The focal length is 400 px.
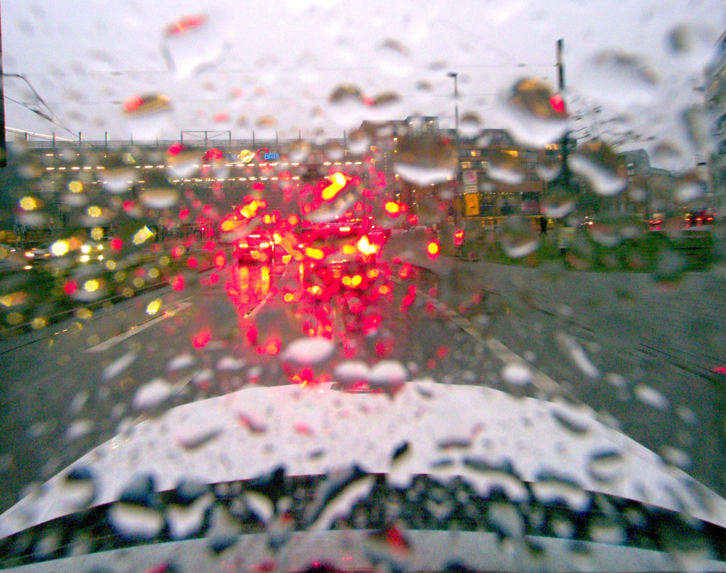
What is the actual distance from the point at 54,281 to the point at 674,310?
18029 mm

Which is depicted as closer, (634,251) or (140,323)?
(140,323)

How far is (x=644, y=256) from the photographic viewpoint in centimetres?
1497

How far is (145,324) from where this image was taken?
712 cm

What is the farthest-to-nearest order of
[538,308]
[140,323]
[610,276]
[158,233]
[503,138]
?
[158,233] → [503,138] → [610,276] → [538,308] → [140,323]

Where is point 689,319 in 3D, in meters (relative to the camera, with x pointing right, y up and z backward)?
(4.74, -0.44, -6.02)

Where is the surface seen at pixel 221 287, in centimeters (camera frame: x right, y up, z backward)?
(-413, 0, -1172)

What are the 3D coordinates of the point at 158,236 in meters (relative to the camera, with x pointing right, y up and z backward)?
(-37.33, 9.23, -71.93)

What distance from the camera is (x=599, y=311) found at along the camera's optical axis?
706 cm

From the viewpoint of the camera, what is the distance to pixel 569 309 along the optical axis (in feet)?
24.5

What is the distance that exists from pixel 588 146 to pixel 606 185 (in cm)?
143

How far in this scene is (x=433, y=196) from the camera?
1694 centimetres

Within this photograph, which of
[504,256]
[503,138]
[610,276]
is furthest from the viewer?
[504,256]

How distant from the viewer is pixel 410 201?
17.2 m

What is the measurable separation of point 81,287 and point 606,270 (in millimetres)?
15427

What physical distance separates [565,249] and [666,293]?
31.9ft

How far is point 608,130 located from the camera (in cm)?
1289

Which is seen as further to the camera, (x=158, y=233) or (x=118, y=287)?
(x=158, y=233)

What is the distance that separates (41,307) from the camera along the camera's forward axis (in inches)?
332

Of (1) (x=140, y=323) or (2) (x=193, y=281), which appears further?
(2) (x=193, y=281)

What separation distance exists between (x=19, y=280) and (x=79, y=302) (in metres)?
9.44

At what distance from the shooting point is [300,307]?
10574mm

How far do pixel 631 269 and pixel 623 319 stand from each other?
6630mm
